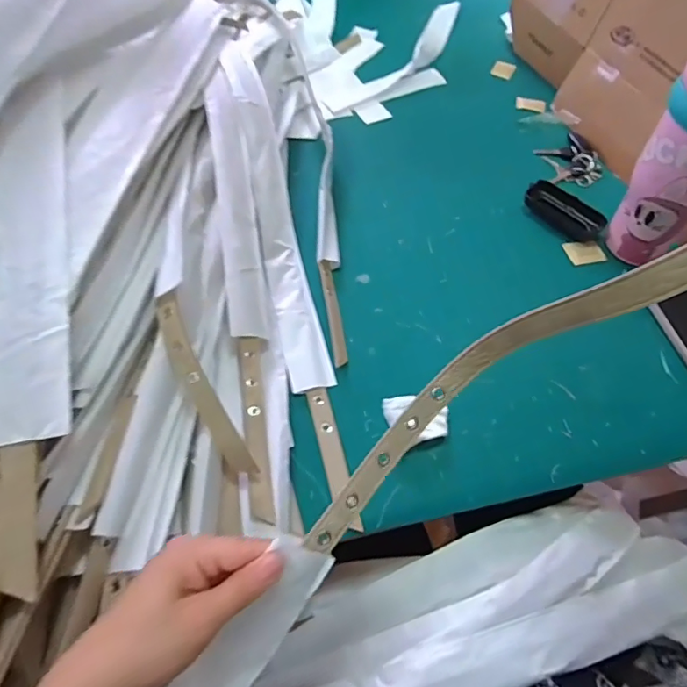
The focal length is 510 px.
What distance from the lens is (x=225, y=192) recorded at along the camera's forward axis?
0.57 m

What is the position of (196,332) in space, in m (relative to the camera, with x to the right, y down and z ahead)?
(-0.134, -0.015, 0.496)

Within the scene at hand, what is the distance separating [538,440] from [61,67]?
587mm

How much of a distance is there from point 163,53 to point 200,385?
1.371 feet

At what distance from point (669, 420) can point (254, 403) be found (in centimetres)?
42.9

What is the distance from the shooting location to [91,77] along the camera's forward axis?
20.19 inches

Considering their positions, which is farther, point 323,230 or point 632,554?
point 323,230

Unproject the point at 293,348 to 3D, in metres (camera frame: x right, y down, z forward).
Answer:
(-0.050, 0.001, 0.557)

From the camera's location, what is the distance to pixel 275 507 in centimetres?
46.6

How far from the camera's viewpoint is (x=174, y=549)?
13.32 inches

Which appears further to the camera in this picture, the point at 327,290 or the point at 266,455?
the point at 327,290

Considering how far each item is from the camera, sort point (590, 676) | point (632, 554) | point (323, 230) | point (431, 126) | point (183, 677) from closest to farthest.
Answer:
point (183, 677) → point (590, 676) → point (632, 554) → point (323, 230) → point (431, 126)

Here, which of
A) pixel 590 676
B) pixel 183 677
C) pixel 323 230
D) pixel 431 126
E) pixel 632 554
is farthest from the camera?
pixel 431 126

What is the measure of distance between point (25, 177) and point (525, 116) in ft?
2.41

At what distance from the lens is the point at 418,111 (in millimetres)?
814

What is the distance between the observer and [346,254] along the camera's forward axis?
62.8 centimetres

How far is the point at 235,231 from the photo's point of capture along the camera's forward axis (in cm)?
55.8

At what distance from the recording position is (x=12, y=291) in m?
0.39

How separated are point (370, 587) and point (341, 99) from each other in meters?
0.70

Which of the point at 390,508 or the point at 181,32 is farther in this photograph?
the point at 181,32

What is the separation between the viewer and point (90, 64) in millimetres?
511

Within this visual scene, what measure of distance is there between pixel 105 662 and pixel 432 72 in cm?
90.9

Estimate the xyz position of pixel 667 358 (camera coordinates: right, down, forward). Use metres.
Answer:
(0.370, 0.016, 0.544)
